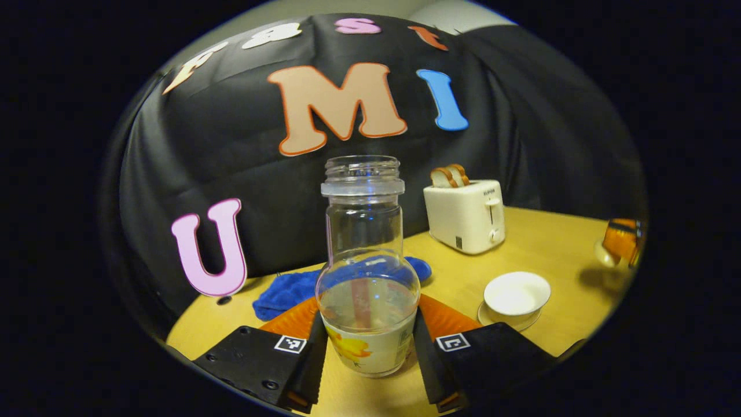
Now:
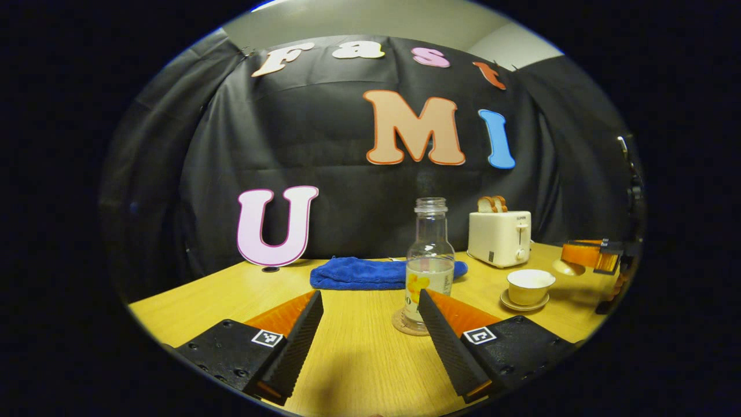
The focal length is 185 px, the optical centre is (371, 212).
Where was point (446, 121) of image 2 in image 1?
[377, 86]
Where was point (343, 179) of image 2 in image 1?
[262, 182]
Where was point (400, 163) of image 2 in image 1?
[324, 146]
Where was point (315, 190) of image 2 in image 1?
[237, 202]
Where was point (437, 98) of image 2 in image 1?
[363, 63]
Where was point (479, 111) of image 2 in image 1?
[418, 71]
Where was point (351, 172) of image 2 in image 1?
[270, 172]
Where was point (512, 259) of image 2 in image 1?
[486, 243]
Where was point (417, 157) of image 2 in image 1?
[344, 136]
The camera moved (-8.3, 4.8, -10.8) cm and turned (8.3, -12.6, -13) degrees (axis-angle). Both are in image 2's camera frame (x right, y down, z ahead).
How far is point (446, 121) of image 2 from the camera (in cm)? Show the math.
In image 1: (377, 86)
Lens distortion: too large to triangulate
Depth by eye ~ 60.7 cm
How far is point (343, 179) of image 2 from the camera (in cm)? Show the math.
In image 1: (262, 182)
Lens distortion: too large to triangulate
Depth by eye ~ 63.8 cm
